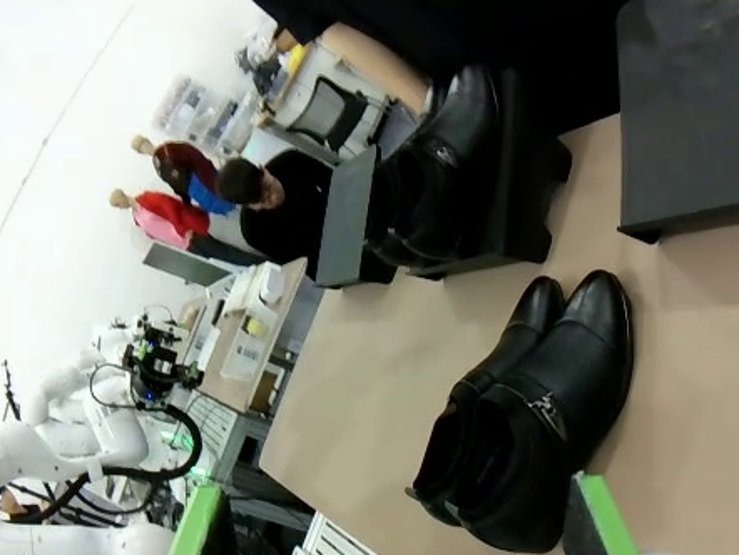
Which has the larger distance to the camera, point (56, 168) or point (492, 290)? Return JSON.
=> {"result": "point (56, 168)"}
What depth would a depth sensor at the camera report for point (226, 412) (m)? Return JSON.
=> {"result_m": 2.25}
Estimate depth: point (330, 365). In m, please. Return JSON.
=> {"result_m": 1.12}
